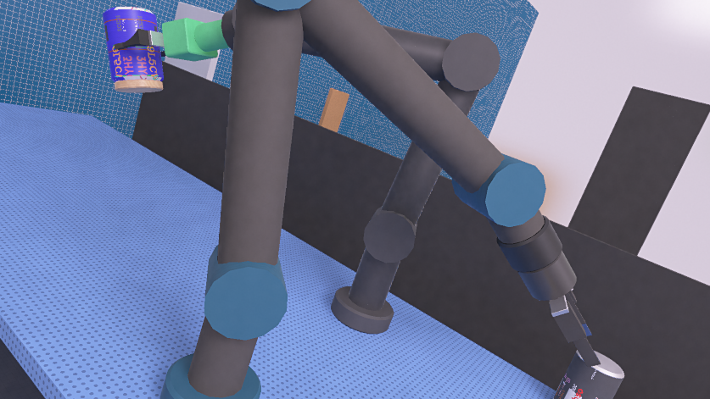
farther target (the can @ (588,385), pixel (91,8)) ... Pixel (91,8)
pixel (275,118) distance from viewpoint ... 413 millimetres
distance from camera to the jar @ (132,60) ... 798 millimetres
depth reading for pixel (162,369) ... 546 millimetres
